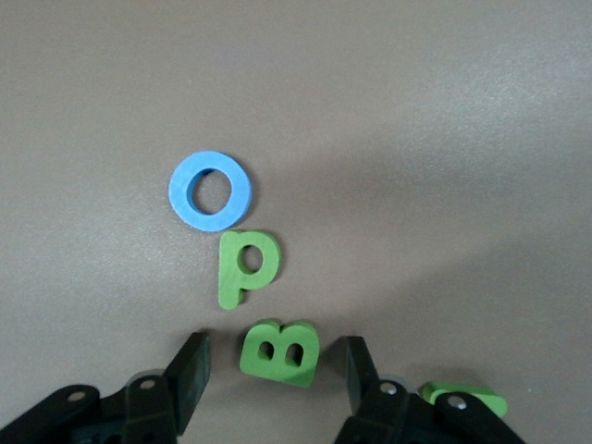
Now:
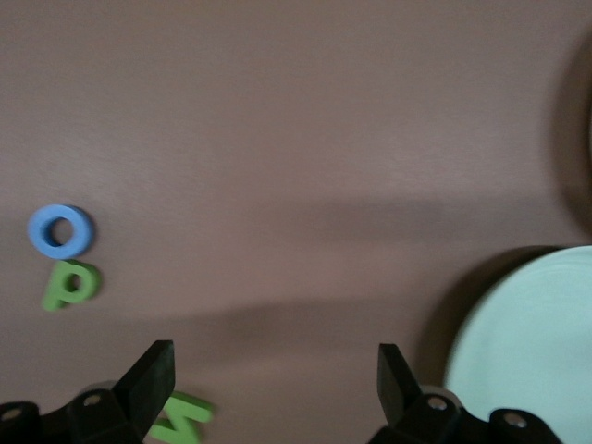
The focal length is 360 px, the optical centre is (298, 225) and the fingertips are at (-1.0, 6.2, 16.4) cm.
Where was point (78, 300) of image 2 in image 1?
[263, 284]
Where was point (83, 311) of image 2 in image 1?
[270, 300]
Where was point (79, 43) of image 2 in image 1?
out of view
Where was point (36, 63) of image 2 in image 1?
out of view
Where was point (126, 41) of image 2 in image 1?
out of view
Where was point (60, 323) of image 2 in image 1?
[247, 324]
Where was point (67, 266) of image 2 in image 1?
[237, 238]
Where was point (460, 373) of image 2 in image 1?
out of view
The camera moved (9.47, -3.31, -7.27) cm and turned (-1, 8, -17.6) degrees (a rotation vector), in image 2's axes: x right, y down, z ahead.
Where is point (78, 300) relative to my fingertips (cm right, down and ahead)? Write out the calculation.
Same point in image 1: (263, 284)
Lens distortion: small
Without the rotation = (263, 284) rotated by (1, -8, 17.6) degrees = (196, 258)
Disparity in x = 196 - 78 = 118 px
Pixels from centre = 196 - 298 = -102 px
Depth = (focal length * move right - pixels from centre * move ahead) / disparity = (360 * 9.47 - (-102) * (-7.27)) / 118 = (3409.2 - 741.54) / 118 = 2667.66 / 118 = 22.6 cm
Right of the camera ≈ -14.0 cm
Down from the camera ≈ 4.7 cm
Offset = (right, down, depth) - fingertips = (-14.0, 4.7, 22.6) - (-1.0, 6.2, 16.4) = (-13.0, -1.5, 6.2) cm
Is that point where the fingertips would close? no
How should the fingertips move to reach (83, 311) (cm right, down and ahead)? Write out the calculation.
Same point in image 1: (270, 300)
Lens distortion: small
Without the rotation = (270, 300) rotated by (1, -8, 17.6) degrees = (198, 275)
Disparity in x = 198 - 83 = 115 px
Pixels from centre = 198 - 298 = -100 px
Depth = (focal length * move right - pixels from centre * move ahead) / disparity = (360 * 9.47 - (-100) * (-7.27)) / 115 = (3409.2 - 727) / 115 = 2682.2 / 115 = 23.3 cm
Right of the camera ≈ -14.1 cm
Down from the camera ≈ 5.6 cm
Offset = (right, down, depth) - fingertips = (-14.1, 5.6, 23.3) - (-1.0, 6.2, 16.4) = (-13.1, -0.6, 6.9) cm
Is that point where the fingertips would close? no
